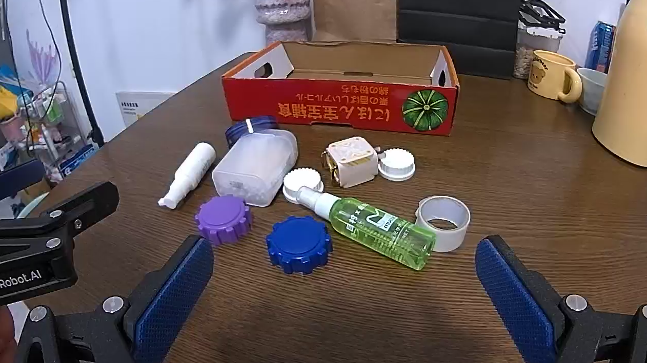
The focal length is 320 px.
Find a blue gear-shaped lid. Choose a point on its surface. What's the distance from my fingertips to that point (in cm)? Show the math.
Where the fingertips would meet: pixel (348, 230), depth: about 12.9 cm
Blue gear-shaped lid: pixel (298, 244), depth: about 23.6 cm
Forward = object depth - fingertip depth = 23.6 - 12.9 = 10.7 cm
Right of the fingertips: about -3.9 cm
Down from the fingertips: about 4.3 cm
Straight-line distance = sqrt(forward^2 + right^2 + down^2) = sqrt(10.7^2 + (-3.9)^2 + 4.3^2) = 12.2 cm
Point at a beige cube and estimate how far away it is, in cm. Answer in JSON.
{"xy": [352, 162], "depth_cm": 30.8}
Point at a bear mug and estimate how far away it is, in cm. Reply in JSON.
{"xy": [552, 76], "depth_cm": 50.1}
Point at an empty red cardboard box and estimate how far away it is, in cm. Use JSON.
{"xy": [340, 109], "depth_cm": 41.3}
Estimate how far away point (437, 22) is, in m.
0.595
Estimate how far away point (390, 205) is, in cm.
29.8
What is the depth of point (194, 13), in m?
0.832
